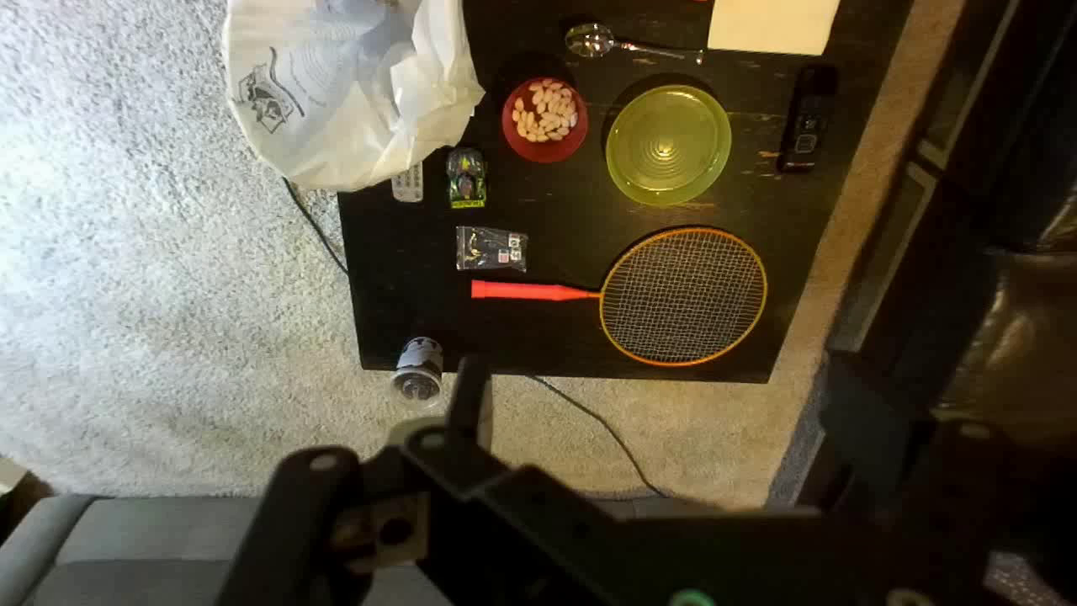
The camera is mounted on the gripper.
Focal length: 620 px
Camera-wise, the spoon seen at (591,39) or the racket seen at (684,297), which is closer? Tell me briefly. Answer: The spoon is in front.
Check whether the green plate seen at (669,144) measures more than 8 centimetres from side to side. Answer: yes
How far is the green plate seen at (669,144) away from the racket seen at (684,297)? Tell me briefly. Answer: Straight line: 28.7 centimetres.
